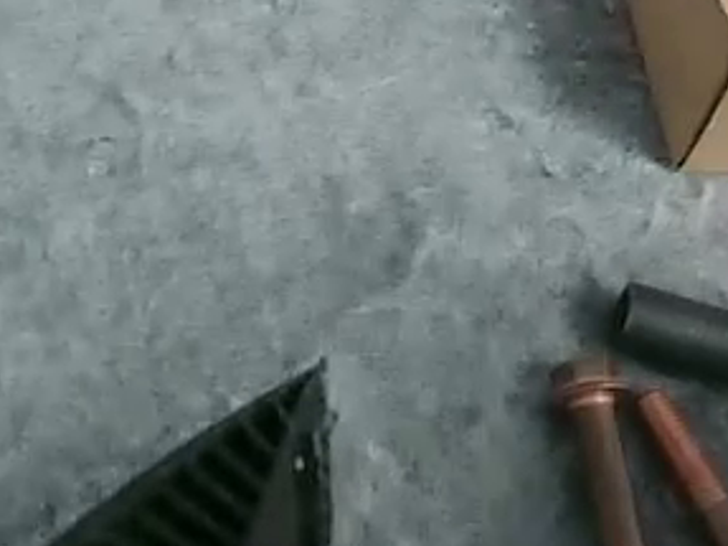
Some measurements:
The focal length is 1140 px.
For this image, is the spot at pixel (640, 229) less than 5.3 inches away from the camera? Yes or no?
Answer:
no
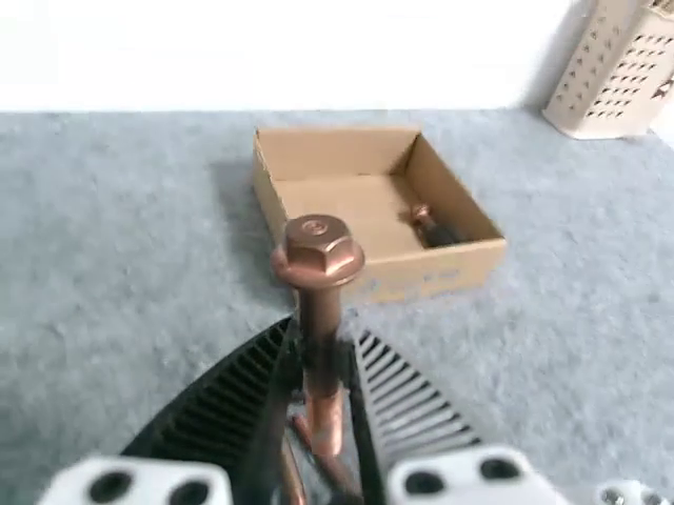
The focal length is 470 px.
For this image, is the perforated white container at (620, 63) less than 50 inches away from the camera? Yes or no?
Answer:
yes
